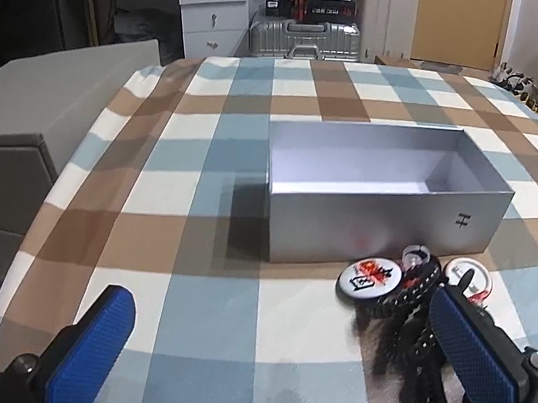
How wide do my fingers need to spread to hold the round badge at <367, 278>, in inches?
1.7in

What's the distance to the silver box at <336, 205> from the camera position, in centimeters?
21.3cm

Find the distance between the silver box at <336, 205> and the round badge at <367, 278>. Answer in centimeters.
5.5cm

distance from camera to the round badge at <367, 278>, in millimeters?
220mm

